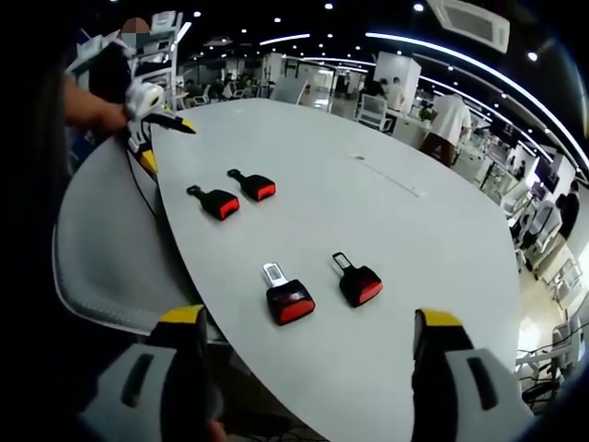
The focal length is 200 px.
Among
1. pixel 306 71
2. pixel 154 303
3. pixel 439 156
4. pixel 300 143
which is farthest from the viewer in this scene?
pixel 306 71

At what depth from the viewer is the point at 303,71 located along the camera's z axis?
4.28 m

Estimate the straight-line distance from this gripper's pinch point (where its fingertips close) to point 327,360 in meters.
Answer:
0.12

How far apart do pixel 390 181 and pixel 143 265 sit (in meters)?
0.65

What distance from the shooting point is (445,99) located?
5.832ft

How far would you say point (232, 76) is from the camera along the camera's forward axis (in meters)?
4.03

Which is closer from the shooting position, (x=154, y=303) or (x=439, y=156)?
(x=154, y=303)

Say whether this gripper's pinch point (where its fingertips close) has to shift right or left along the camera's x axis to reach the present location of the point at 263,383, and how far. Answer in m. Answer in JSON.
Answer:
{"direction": "left", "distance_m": 0.046}

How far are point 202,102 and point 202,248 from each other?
5174mm

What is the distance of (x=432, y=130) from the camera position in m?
2.14

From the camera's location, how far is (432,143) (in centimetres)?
222.1

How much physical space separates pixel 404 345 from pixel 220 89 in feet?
18.94

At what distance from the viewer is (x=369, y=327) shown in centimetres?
22.1

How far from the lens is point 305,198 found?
1.360ft

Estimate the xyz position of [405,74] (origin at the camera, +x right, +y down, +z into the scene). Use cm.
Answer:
(259.1, -373.4, 320.5)

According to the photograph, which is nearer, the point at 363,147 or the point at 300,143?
the point at 300,143

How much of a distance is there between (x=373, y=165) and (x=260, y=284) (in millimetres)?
549

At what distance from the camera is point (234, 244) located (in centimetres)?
30.1

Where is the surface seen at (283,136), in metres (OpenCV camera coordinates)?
(-0.070, -0.351, 0.722)

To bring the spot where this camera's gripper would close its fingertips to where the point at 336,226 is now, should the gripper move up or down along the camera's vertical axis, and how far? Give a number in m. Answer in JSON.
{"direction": "up", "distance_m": 0.058}

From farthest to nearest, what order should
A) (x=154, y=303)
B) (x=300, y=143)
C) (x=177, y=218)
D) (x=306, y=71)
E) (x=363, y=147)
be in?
(x=306, y=71) > (x=363, y=147) > (x=300, y=143) > (x=177, y=218) > (x=154, y=303)

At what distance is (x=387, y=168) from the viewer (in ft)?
2.02

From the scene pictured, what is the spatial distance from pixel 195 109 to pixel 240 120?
2.591ft

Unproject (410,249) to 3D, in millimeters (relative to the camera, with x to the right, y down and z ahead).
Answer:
(216, 49, 337)

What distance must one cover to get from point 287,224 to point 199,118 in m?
1.10

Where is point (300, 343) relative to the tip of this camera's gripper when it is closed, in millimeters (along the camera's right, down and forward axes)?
(-5, 81, 75)

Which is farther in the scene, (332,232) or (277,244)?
(332,232)
